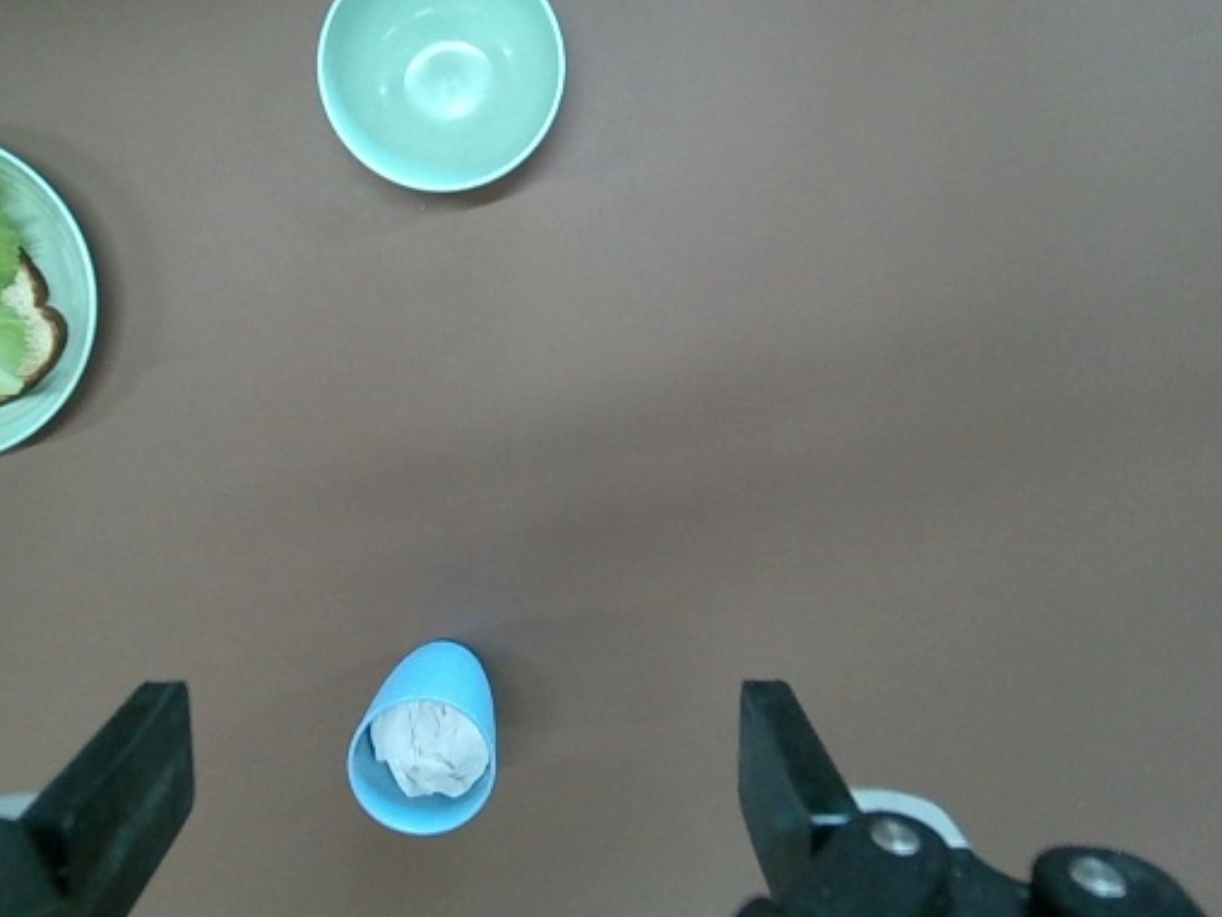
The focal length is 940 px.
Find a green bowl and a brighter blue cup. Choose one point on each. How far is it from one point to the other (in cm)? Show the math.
Green bowl: at (441, 63), depth ≈ 54.5 cm
Brighter blue cup: at (441, 670), depth ≈ 53.9 cm
Gap across the image ≈ 35.3 cm
Depth gap = 54.5 − 53.9 = 0.6 cm
Straight-line distance = √(gap across the image² + depth gap²) = √(35.3² + 0.6²) = 35.3 cm
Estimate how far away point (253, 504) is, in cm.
58.5
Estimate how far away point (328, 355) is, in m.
0.575
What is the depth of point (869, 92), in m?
0.557
